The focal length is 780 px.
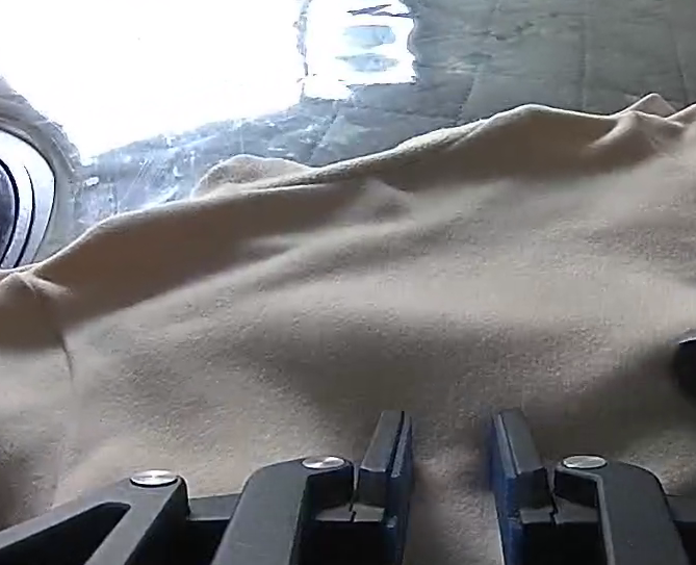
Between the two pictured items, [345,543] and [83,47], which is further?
[83,47]

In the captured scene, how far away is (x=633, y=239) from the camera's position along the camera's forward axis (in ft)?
0.719

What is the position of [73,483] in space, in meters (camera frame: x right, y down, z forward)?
(-0.060, 0.044, 0.157)

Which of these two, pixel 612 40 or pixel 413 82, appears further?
pixel 612 40

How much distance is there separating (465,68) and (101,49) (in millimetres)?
210

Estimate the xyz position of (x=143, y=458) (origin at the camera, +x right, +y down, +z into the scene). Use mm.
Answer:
(-45, 38, 163)

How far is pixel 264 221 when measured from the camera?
0.234 metres

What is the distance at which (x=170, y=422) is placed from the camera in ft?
0.568

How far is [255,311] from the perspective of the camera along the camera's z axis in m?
0.200

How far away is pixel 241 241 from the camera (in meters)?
0.229

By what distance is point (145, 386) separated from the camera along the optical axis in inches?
7.18

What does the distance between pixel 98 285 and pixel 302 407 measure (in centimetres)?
7.7

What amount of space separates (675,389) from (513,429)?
56mm

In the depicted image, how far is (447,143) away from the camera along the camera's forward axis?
0.853 feet

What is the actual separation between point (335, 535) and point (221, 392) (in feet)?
0.265

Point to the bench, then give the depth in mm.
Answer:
(551, 33), 409 mm

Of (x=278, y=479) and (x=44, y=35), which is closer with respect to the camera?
(x=278, y=479)

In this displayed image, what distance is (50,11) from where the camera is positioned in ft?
1.578
